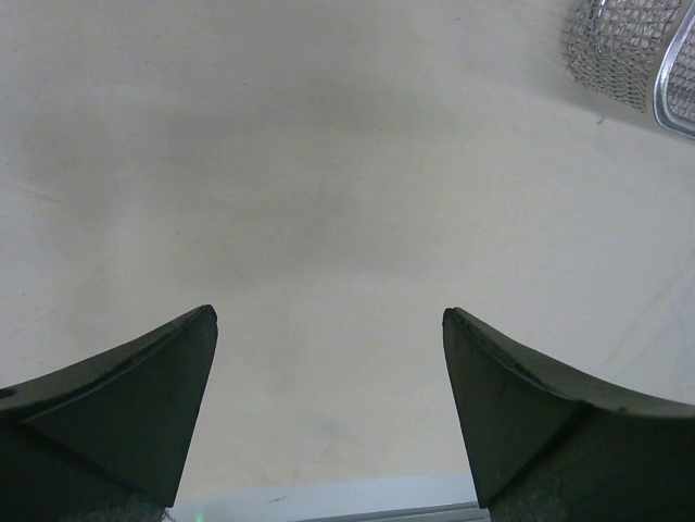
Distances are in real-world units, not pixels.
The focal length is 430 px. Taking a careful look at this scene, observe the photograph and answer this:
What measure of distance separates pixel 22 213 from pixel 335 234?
0.484ft

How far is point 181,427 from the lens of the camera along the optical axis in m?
0.117

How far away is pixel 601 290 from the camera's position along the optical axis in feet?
1.062

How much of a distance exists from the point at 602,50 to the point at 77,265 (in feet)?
0.864

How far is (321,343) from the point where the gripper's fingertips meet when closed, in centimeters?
13.4

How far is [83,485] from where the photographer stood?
0.243ft

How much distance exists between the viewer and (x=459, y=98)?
0.213 m

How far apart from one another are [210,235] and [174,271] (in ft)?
0.093

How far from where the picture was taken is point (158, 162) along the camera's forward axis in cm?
19.4

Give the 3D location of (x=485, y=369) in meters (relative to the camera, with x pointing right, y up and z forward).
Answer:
(0.035, -0.025, 0.105)

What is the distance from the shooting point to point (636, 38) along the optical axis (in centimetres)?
16.8

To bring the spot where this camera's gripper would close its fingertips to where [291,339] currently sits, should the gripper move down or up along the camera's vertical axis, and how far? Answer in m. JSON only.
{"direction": "down", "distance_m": 0.030}

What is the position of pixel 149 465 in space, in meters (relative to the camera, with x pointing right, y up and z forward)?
(-0.046, -0.047, 0.099)

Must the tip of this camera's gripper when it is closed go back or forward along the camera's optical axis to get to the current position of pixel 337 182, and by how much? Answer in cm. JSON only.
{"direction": "forward", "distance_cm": 7.2}

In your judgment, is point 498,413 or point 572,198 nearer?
point 498,413

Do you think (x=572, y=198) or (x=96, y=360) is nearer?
(x=96, y=360)

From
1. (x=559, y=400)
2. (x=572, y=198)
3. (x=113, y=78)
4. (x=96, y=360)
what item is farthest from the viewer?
(x=572, y=198)

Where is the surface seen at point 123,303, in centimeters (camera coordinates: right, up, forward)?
(-11.9, -2.0, 22.7)

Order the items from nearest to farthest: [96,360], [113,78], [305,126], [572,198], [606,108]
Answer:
[96,360] → [113,78] → [305,126] → [606,108] → [572,198]

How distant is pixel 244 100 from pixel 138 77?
0.043 metres

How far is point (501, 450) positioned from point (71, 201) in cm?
20.0

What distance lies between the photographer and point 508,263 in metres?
0.284

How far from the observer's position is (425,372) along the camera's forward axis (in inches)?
12.73

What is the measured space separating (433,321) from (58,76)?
0.244 meters

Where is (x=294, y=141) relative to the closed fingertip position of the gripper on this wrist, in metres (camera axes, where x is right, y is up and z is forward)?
(-0.019, 0.076, 0.055)

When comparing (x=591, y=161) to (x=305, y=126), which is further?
(x=591, y=161)

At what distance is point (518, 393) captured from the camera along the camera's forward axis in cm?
8.5
